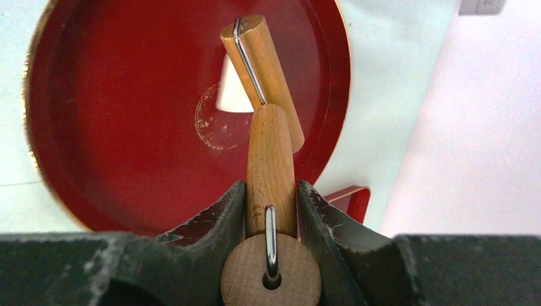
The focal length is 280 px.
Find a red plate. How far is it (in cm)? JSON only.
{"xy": [140, 150], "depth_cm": 23.5}
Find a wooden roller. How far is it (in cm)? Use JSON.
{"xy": [256, 38], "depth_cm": 16.1}
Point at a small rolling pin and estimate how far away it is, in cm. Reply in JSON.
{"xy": [271, 229], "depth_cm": 8.2}
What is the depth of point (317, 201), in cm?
10.8
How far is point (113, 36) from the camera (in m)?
0.193
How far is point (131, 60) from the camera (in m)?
0.206
